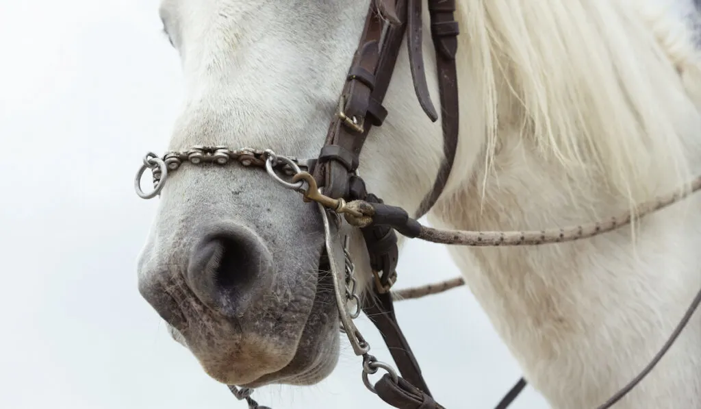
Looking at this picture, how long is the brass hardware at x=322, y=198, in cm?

6.6 cm.

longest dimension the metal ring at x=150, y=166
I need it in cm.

3.7 cm.

